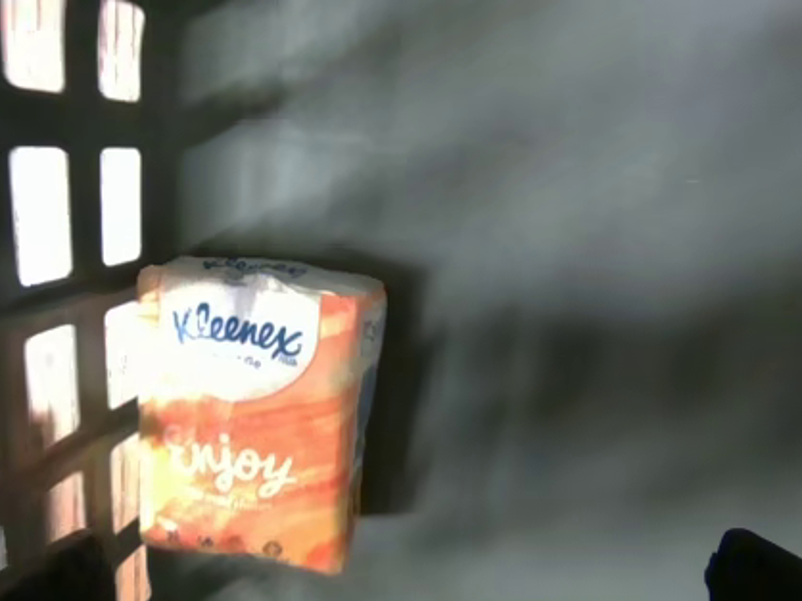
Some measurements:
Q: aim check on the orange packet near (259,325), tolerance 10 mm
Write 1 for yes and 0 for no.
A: 0
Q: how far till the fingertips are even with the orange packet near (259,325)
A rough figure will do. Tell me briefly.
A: To be level with the orange packet near (259,325), the gripper must still advance 53 mm.
